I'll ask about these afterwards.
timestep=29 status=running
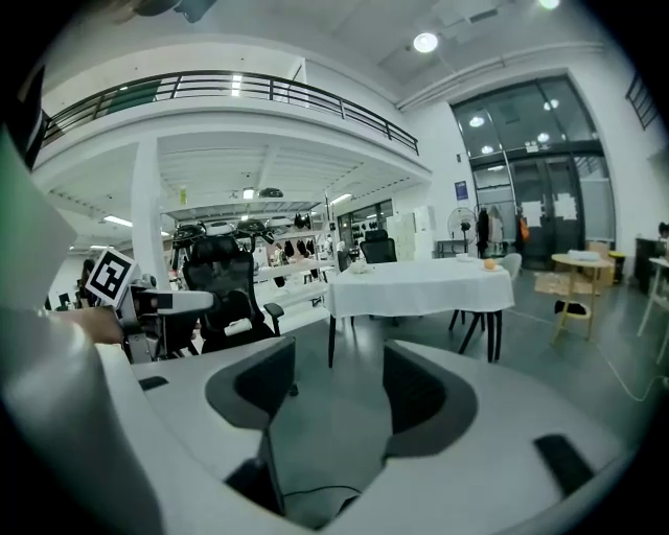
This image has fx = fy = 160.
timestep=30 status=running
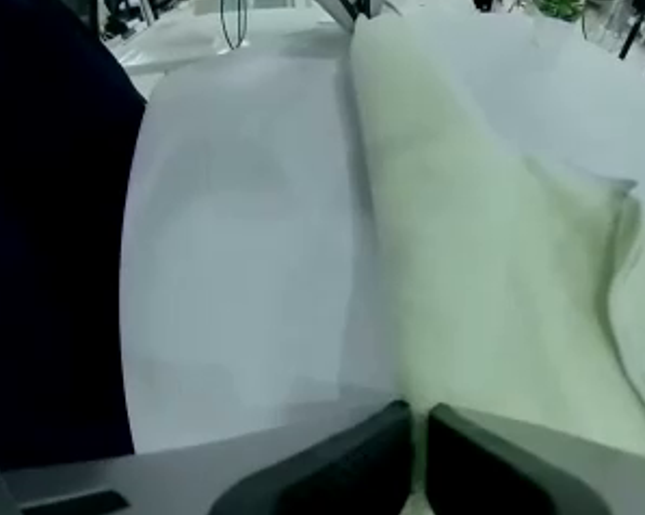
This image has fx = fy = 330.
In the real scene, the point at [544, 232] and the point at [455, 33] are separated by thirty-five centimetres, point to point.
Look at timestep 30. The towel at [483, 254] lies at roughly fifteen centimetres from the camera.
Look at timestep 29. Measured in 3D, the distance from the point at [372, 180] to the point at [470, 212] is two hundred sixty-five centimetres.
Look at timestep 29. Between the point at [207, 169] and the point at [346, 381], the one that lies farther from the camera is the point at [207, 169].
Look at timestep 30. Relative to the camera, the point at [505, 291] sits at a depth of fourteen centimetres.
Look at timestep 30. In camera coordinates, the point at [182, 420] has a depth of fifteen centimetres.
